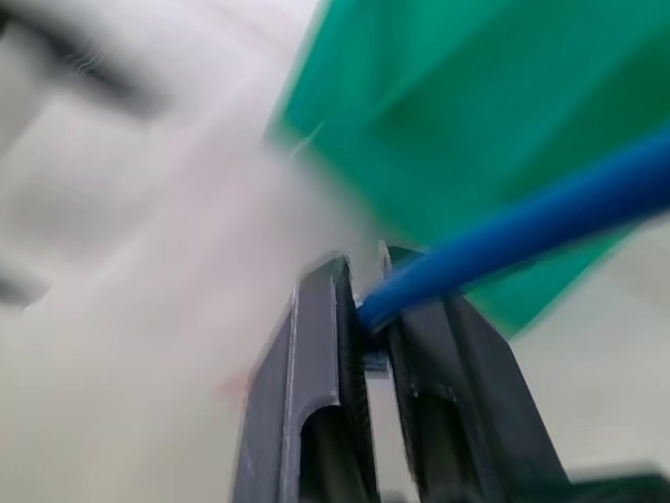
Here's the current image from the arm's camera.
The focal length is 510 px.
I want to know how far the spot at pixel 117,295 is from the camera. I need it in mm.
197 mm
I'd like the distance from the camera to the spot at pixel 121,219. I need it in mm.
206 mm
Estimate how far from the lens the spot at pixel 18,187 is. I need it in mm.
206 mm
